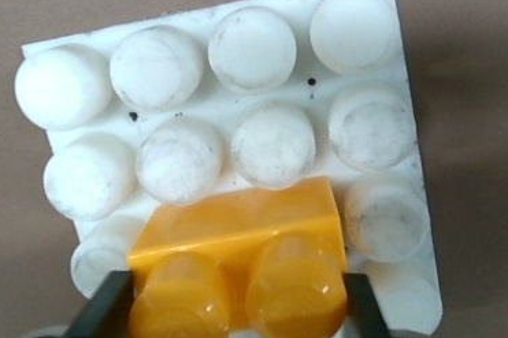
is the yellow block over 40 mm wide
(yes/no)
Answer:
yes
